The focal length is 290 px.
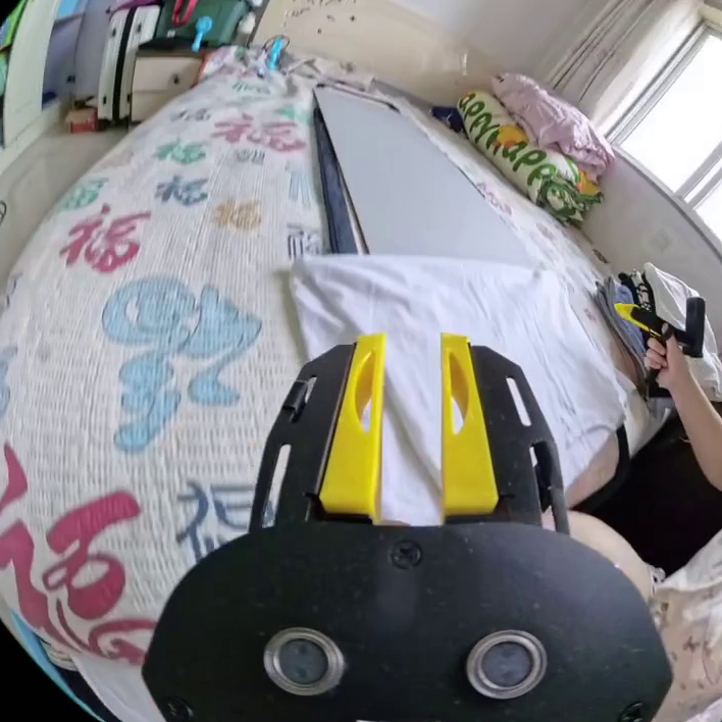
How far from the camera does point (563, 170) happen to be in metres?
1.443

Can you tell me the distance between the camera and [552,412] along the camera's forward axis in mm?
517

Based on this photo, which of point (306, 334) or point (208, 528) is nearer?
point (208, 528)

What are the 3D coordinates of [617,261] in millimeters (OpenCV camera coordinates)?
(2177, -818, 1699)

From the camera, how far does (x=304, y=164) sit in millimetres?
717

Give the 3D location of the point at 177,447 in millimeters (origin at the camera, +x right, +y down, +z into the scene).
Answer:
(-218, 104, 300)

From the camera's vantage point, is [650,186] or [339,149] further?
[650,186]

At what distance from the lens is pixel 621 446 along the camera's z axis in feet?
1.929

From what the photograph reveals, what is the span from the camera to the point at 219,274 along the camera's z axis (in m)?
0.445

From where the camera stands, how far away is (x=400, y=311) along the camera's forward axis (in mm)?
511

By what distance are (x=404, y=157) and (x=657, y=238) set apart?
7.280ft

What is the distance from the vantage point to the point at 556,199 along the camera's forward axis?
5.405 feet

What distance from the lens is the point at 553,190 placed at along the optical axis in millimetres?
1573

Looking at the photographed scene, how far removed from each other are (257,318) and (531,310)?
0.682m

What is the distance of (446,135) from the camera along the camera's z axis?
5.926 feet

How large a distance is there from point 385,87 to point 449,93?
0.748 m

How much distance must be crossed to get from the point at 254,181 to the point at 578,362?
989mm

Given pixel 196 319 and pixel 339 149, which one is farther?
pixel 339 149

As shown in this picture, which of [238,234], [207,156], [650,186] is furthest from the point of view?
[650,186]

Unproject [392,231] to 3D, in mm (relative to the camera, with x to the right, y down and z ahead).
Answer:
(68, -305, 633)

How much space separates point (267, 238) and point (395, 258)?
0.266 meters

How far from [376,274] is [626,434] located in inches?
34.49

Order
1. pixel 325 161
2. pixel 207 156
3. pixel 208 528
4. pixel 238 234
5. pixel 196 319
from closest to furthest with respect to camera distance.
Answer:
pixel 208 528
pixel 196 319
pixel 238 234
pixel 207 156
pixel 325 161
